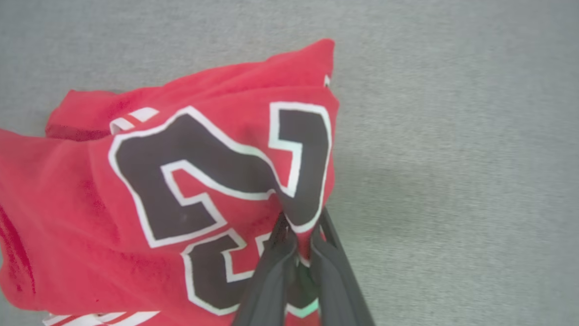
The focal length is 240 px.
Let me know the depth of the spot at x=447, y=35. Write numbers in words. Eight inches.
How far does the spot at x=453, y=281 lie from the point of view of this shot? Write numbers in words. Six inches.
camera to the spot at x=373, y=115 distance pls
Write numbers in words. Seven inches.
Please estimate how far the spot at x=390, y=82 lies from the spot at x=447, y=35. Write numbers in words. Three inches.
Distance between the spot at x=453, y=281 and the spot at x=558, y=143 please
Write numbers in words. Six inches.
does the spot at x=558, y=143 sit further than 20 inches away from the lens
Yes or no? No.
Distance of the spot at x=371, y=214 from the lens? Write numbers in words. Seven inches.
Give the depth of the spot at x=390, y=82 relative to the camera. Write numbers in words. Seven inches.
